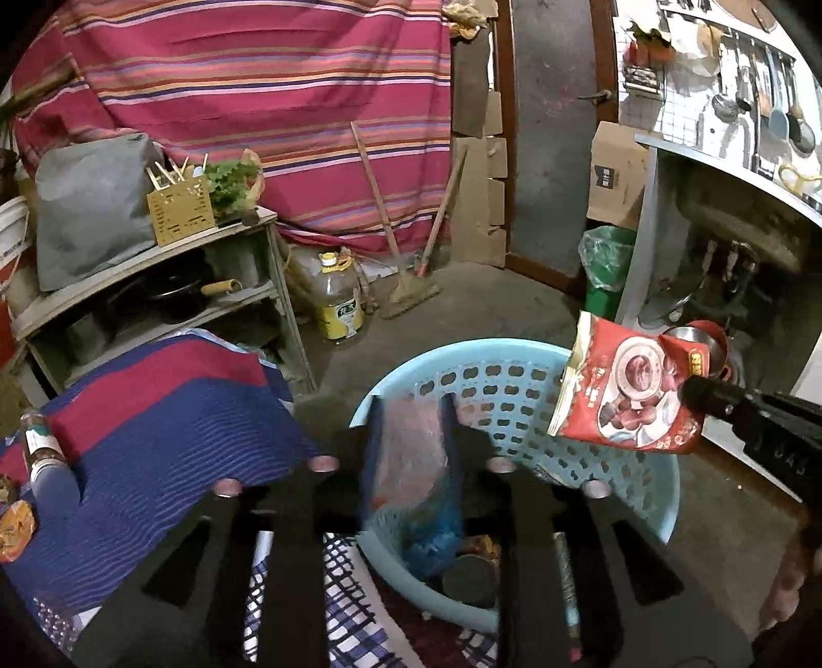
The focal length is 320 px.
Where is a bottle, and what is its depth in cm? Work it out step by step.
Location: (335, 283)
Opposite edges: (330, 252), (343, 338)
Size in pixels = √((343 − 330)² + (338 − 252)²) = 87 px
Physical size ≈ 30.1 cm
Depth = focal length × physical size ÷ size in pixels = 320 × 30.1 ÷ 87 = 110.7 cm
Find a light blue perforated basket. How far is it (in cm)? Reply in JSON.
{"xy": [503, 384], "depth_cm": 30.7}
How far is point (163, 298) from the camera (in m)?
0.58
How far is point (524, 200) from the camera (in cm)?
138.9
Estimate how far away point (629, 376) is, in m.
0.15
